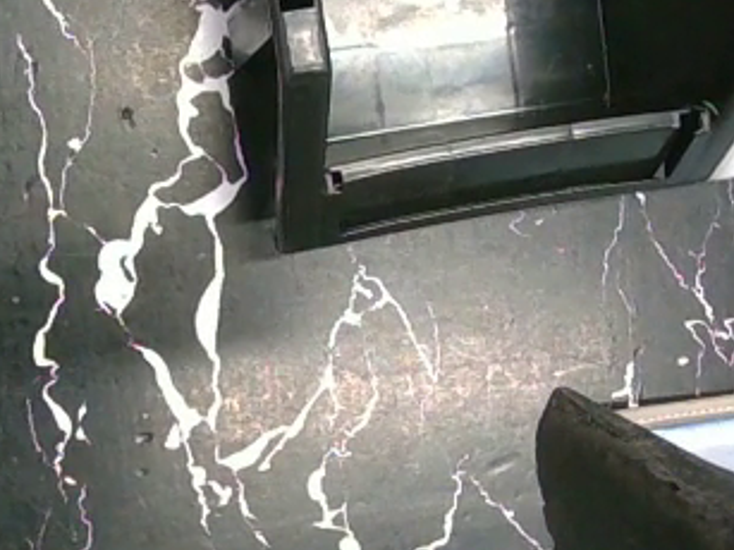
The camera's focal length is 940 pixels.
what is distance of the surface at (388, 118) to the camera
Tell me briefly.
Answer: The camera is separated from the surface at (388, 118) by 10.6 in.
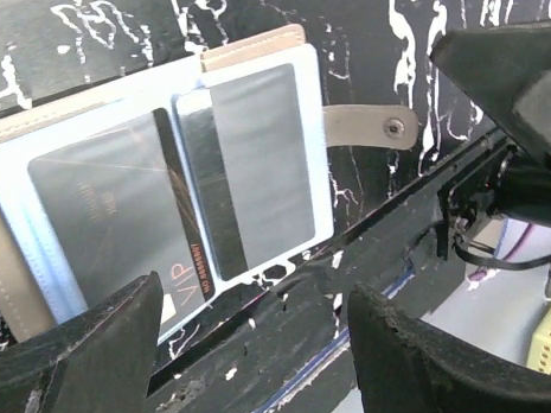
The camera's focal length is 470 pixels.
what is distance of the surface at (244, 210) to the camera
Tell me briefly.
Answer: The camera is separated from the surface at (244, 210) by 8.0 in.
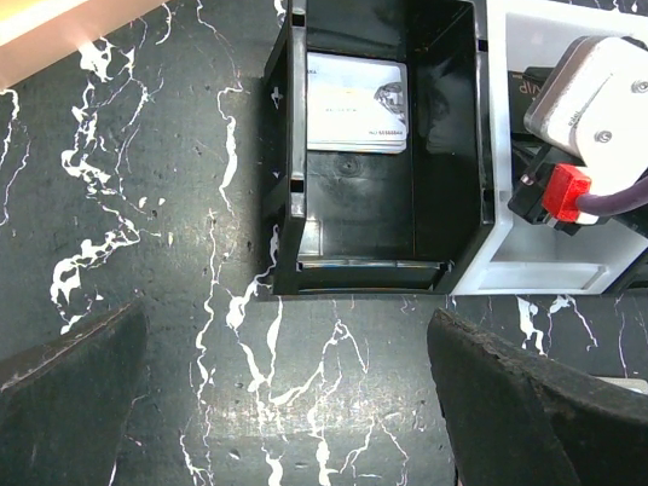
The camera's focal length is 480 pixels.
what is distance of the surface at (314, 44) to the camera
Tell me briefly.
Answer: The camera is separated from the surface at (314, 44) by 12.7 in.
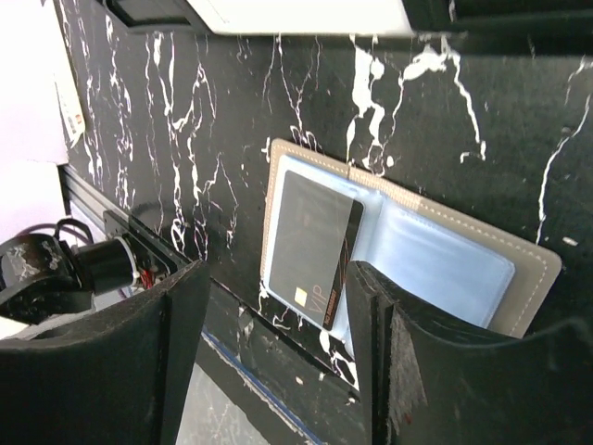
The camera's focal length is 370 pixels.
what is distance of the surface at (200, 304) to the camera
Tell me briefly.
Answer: The camera is separated from the surface at (200, 304) by 5.2 in.
